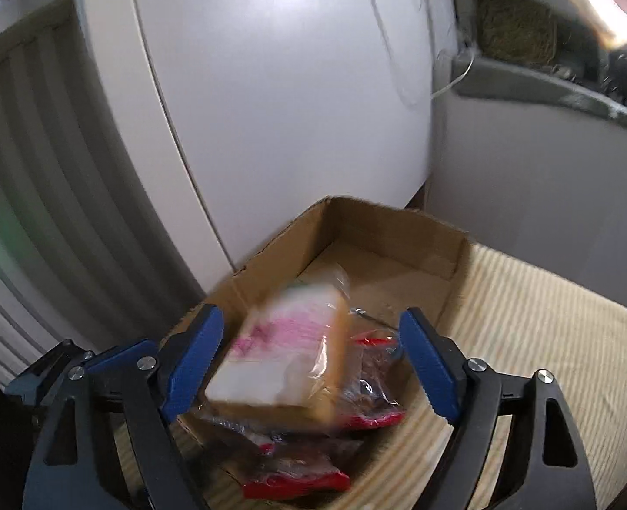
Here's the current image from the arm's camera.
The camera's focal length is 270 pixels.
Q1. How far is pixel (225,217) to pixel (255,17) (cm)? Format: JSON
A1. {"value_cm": 19.1}

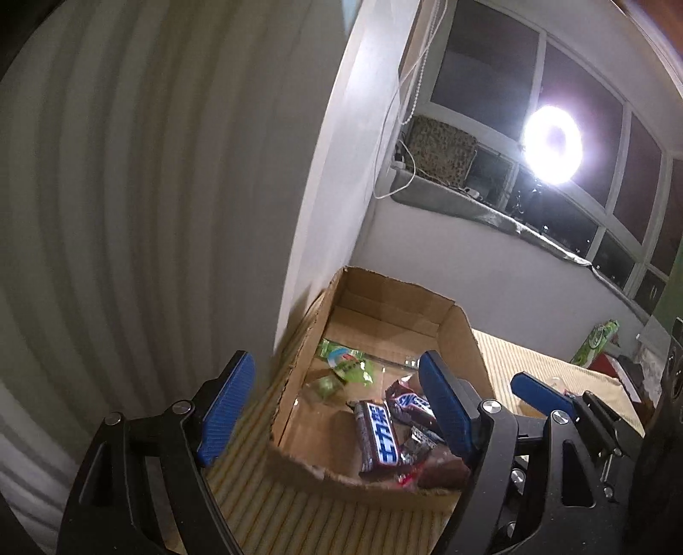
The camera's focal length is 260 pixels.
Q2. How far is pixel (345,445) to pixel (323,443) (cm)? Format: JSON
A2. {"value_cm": 1.8}

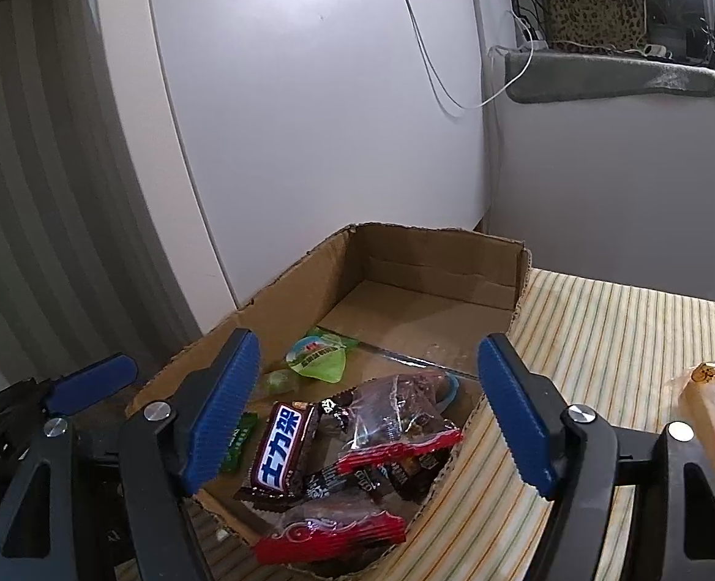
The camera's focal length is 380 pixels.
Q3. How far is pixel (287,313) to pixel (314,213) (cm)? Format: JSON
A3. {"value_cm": 10.3}

